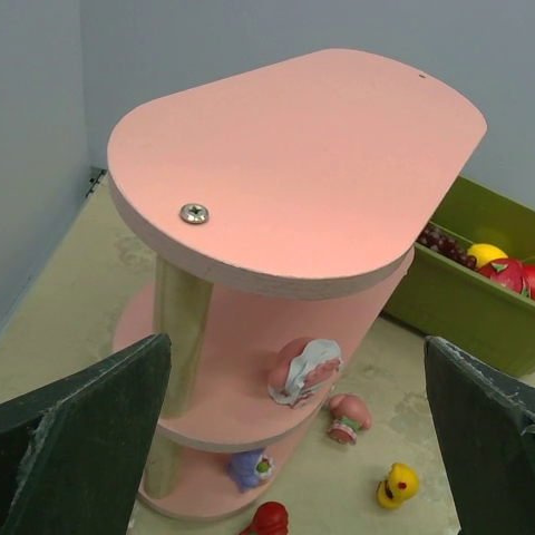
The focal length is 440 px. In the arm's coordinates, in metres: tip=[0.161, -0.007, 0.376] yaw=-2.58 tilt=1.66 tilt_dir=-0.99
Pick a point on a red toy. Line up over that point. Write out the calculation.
Red toy: at (271, 515)
Spot straight below the gripper: (285, 366)
Error right in the image: about 0.055 m (measured in the arm's xy plane; from this camera angle, the point appears left of the landing spot)
Error up in the image: about 0.049 m (measured in the arm's xy plane; from this camera angle, the point appears below the landing spot)
Image right, in the arm's axes = (cos(yaw), sin(yaw)) = (cos(-2.58), sin(-2.58)) = (-0.846, -0.533)
Image up, in the arm's axes = (-sin(yaw), cos(yaw)) = (0.533, -0.846)
Move = error right * image right + error up * image up = 0.055 * (-0.846, -0.533) + 0.049 * (0.533, -0.846) = (-0.020, -0.071) m
New position = tip + move = (0.161, -0.007) + (-0.020, -0.071) = (0.141, -0.078) m
Length of the move = sqrt((-0.020)^2 + (-0.071)^2) = 0.074 m
Lined up already (within 0.02 m)? 0.074 >= 0.02, so no
